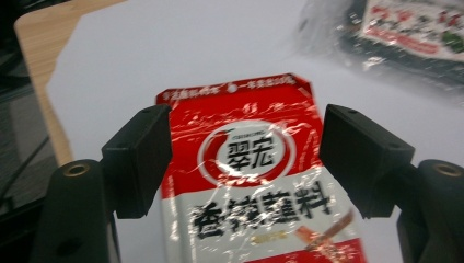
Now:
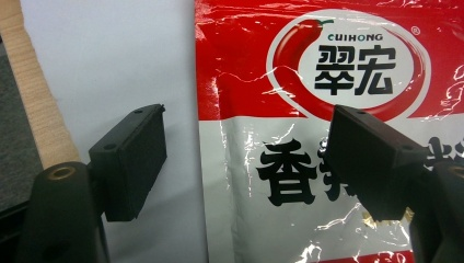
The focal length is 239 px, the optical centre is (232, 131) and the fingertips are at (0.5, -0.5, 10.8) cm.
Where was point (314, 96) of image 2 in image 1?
[227, 174]
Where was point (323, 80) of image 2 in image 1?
[232, 163]
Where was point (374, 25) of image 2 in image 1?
[258, 126]
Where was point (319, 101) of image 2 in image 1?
[230, 176]
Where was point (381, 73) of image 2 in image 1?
[266, 153]
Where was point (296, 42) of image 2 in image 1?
[213, 145]
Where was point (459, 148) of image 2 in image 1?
[313, 190]
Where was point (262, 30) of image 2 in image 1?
[193, 143]
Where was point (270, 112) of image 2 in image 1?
[200, 187]
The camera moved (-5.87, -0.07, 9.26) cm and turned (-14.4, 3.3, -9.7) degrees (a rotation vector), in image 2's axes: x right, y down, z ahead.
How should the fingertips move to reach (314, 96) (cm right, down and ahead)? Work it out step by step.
In image 1: (227, 174)
Lens distortion: small
Without the rotation = (227, 174) rotated by (14.4, -3.3, 9.7) degrees = (211, 111)
Shift in x = 211 - 314 = -103 px
Pixels from centre = 211 - 232 = -21 px
Depth = (focal length * move right - pixels from centre * move ahead) / shift = (239 * (-5.87) - (-21) * 9.26) / (-103) = (-1402.93 - (-194.46)) / (-103) = -1208.47 / (-103) = 11.7 cm
Right of the camera = (x - centre x) * depth / focal length = (314 - 232) * 11.7 / 239 = 4.0 cm
Down from the camera = (y - centre y) * depth / focal length = (96 - 131) * 11.7 / 239 = -1.7 cm
Offset = (right, down, depth) - fingertips = (4.0, -1.7, 11.7) - (0.5, -0.5, 10.8) = (3.5, -1.2, 0.9) cm
Would closing now pinch that exact spot? maybe
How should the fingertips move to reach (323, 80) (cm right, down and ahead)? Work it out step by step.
In image 1: (232, 163)
Lens distortion: small
Without the rotation = (232, 163) rotated by (14.4, -3.3, 9.7) degrees = (218, 101)
Shift in x = 218 - 323 = -105 px
Pixels from centre = 218 - 232 = -14 px
Depth = (focal length * move right - pixels from centre * move ahead) / shift = (239 * (-5.87) - (-14) * 9.26) / (-105) = (-1402.93 - (-129.64)) / (-105) = -1273.29 / (-105) = 12.1 cm
Right of the camera = (x - centre x) * depth / focal length = (323 - 232) * 12.1 / 239 = 4.6 cm
Down from the camera = (y - centre y) * depth / focal length = (80 - 131) * 12.1 / 239 = -2.6 cm
Offset = (right, down, depth) - fingertips = (4.6, -2.6, 12.1) - (0.5, -0.5, 10.8) = (4.1, -2.1, 1.3) cm
Would closing now pinch that exact spot? no
